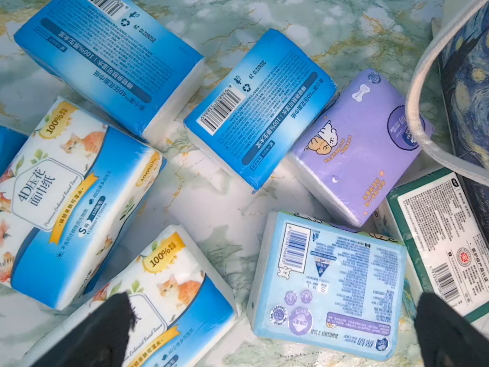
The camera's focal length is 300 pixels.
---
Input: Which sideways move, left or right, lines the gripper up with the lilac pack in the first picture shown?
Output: right
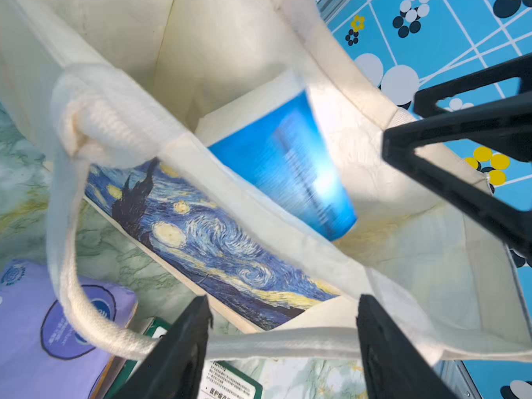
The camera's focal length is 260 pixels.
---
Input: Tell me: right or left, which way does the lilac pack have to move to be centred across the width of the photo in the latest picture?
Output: right
